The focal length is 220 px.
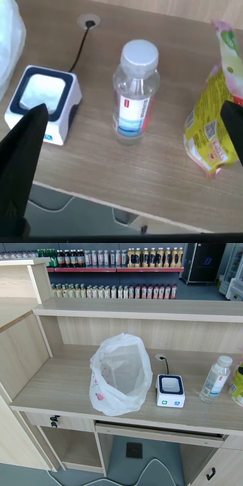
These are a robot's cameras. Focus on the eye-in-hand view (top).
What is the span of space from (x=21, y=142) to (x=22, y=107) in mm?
275

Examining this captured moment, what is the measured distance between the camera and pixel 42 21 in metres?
0.502

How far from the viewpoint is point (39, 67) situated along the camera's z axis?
1.185 feet

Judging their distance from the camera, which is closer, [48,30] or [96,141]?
[96,141]

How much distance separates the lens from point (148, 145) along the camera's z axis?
373 millimetres

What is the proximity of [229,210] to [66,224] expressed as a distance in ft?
2.427

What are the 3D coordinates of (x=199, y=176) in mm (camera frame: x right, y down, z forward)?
(124, 87, 353)

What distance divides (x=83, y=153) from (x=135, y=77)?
185 millimetres

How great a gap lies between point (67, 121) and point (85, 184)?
10.4cm

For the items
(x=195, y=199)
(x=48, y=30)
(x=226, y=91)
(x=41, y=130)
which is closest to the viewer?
(x=41, y=130)

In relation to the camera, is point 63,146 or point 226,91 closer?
point 226,91

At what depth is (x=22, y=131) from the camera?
3.66 inches

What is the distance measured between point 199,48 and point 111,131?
0.866 feet

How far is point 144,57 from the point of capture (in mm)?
215

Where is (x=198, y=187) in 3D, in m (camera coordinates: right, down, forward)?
(0.118, 0.103, 0.346)

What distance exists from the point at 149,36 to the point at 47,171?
13.69 inches

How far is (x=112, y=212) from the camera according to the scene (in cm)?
91.9

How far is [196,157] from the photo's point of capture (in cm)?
33.7

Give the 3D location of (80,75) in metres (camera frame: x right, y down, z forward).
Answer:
(-0.082, -0.090, 0.433)

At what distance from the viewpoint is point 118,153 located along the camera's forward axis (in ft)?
1.197

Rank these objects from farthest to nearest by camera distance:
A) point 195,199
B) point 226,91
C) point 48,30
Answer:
1. point 48,30
2. point 195,199
3. point 226,91

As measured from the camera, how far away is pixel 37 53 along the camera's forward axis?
459mm
